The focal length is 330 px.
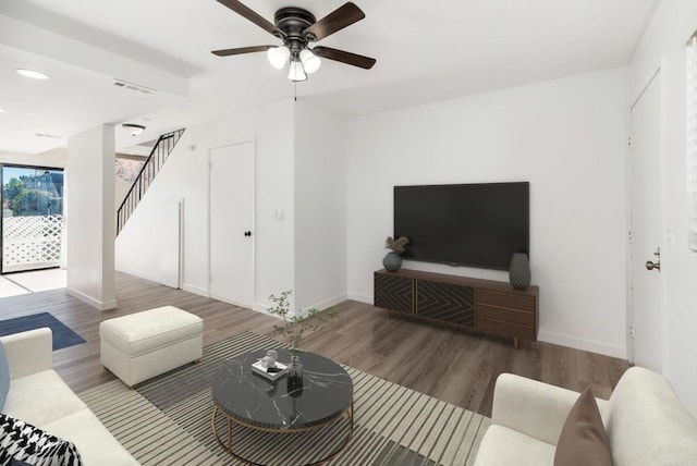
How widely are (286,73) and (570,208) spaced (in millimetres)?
3071

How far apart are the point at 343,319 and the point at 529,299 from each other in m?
2.04

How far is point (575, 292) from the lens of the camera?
325 centimetres

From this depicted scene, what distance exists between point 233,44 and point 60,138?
4.57 m

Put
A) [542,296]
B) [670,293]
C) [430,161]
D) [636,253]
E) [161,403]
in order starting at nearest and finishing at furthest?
[670,293] → [161,403] → [636,253] → [542,296] → [430,161]

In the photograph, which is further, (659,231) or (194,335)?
(194,335)

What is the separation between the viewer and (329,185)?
455cm

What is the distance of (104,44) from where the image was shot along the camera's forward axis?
2.67 meters

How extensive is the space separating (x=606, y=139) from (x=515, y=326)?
1914mm

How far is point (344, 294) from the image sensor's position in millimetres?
4875

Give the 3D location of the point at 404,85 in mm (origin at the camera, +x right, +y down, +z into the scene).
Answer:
(591, -1554, 3504)

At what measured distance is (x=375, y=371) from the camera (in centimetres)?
279

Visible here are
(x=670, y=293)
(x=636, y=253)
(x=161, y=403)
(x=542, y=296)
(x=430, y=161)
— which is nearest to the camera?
(x=670, y=293)

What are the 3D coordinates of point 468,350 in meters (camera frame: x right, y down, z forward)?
(1.16, 1.13, 3.21)

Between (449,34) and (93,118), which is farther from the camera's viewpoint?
(93,118)

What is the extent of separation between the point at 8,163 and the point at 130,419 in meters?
7.52

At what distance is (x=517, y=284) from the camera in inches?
126

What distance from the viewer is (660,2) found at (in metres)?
2.04

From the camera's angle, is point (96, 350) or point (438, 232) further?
point (438, 232)

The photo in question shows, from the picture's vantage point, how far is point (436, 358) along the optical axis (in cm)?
303

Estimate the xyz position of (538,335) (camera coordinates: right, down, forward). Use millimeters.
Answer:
(1956, 1059, 3424)

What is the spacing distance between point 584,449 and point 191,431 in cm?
203

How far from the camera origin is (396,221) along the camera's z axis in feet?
14.3
